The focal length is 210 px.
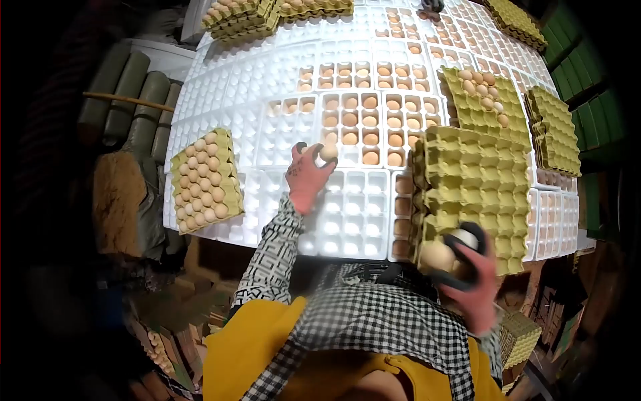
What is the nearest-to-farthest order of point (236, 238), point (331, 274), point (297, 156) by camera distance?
point (297, 156) → point (331, 274) → point (236, 238)

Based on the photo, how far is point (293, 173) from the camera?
417 millimetres

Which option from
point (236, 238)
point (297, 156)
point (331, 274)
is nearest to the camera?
point (297, 156)

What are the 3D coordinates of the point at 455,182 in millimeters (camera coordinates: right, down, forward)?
(252, -45, 328)

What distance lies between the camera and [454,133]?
32.3cm

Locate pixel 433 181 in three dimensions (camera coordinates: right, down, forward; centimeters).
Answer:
(21.1, -4.7, 34.7)

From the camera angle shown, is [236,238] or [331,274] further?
[236,238]

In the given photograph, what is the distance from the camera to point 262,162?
59.7 centimetres

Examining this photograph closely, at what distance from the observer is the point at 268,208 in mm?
599

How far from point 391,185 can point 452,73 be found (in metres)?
0.427

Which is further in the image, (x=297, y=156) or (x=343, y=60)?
(x=343, y=60)

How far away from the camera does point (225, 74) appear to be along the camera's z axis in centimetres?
64.7

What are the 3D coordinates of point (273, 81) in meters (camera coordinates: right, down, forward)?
(-0.175, -0.442, 0.612)

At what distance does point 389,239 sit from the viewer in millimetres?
519

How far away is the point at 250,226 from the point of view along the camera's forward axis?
610 millimetres

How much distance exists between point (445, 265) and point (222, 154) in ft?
2.012

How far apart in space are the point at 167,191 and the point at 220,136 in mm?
409

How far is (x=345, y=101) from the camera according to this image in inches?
21.90

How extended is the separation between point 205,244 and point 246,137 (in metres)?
1.443

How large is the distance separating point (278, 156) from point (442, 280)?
1.729 feet

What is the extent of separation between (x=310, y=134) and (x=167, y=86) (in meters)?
1.368

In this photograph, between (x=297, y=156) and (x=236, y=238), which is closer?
(x=297, y=156)

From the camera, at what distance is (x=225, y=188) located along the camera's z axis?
542mm
